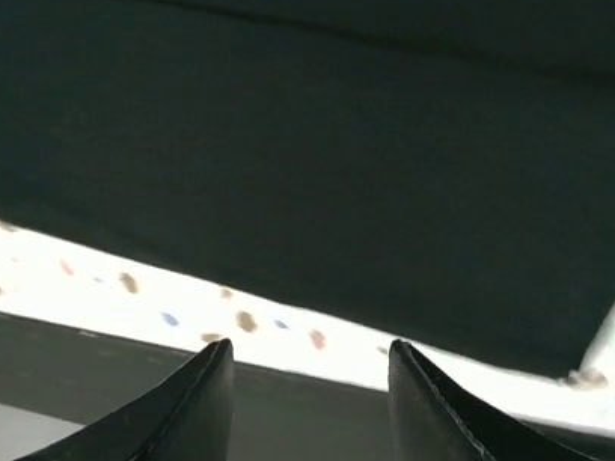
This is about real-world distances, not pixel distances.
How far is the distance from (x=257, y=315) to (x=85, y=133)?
4.92 inches

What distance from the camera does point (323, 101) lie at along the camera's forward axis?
0.753 feet

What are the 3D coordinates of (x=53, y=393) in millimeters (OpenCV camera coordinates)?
(-190, 122, 435)

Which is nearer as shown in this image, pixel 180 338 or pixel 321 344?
pixel 321 344

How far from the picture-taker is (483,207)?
0.771ft

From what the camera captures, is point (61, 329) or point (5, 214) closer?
point (5, 214)

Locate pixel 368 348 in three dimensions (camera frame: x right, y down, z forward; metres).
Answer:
(0.032, 0.063, 0.309)

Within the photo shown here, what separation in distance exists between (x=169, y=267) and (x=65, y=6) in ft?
0.434

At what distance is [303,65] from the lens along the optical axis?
0.731 ft

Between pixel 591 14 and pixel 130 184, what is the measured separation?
203 mm

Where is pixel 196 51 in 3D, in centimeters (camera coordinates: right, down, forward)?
(-4.2, -6.8, 23.3)

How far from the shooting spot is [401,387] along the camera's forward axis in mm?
125

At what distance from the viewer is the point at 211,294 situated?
31.9cm

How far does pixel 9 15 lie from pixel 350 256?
0.569 ft

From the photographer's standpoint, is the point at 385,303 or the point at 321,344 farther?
the point at 321,344

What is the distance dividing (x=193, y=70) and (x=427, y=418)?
18.1 cm

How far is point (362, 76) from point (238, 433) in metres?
0.268

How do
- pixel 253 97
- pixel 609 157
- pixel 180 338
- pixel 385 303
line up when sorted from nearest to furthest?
pixel 609 157 → pixel 253 97 → pixel 385 303 → pixel 180 338

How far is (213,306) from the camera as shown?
325mm

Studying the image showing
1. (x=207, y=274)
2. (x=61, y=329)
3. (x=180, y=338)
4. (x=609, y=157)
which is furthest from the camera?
(x=61, y=329)

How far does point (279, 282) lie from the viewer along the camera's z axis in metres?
0.294

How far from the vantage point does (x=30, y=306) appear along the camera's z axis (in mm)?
380

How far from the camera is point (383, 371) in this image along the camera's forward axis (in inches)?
12.47
